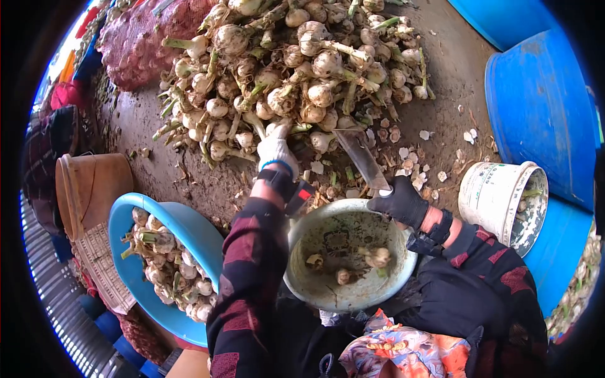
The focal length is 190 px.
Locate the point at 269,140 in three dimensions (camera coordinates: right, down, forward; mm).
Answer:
(-90, -99, 361)

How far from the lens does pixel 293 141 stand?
1.328 feet

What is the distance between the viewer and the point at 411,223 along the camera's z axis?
281 millimetres

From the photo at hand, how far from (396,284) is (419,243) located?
0.212 metres

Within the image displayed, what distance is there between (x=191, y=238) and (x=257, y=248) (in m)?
0.180

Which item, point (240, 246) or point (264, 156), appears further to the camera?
point (264, 156)

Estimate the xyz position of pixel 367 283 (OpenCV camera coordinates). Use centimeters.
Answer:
(15.2, 27.0, 51.0)

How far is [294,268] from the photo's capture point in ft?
1.504

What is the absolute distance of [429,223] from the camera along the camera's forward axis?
26.8 cm

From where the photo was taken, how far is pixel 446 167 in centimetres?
46.7

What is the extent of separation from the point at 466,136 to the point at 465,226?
14.29 inches

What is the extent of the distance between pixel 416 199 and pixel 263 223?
9.50 inches

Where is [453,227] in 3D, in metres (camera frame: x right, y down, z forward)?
(0.224, 0.059, 0.251)

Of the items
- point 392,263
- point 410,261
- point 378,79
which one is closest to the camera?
point 378,79

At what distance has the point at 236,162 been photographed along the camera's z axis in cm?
49.0

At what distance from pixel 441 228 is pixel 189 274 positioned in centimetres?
55.7

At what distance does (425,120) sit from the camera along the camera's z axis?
45.0 cm

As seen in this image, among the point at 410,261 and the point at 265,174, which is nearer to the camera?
the point at 265,174

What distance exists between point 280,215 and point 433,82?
1.813ft

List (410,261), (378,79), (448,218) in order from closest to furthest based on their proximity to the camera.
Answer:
(448,218) → (378,79) → (410,261)

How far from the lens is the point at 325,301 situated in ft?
1.536

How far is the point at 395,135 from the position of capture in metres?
0.462

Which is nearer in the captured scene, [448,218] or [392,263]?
[448,218]
